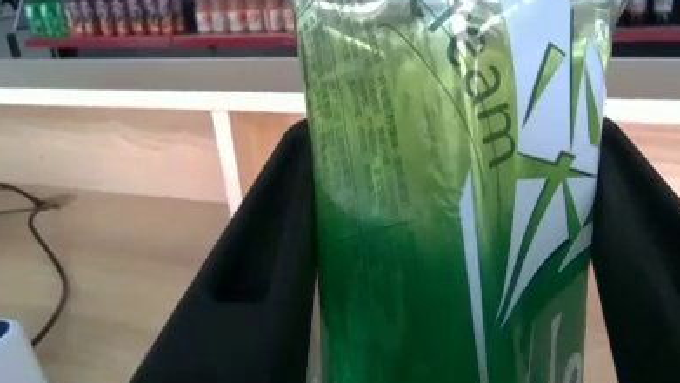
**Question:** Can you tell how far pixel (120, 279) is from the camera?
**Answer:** 56.7cm

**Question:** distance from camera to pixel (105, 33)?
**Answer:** 237.9cm

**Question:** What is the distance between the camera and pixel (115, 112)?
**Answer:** 68.5cm

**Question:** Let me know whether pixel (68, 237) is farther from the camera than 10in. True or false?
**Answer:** true

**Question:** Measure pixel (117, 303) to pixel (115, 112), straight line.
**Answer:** 25.0cm

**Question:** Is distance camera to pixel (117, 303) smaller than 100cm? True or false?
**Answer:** true

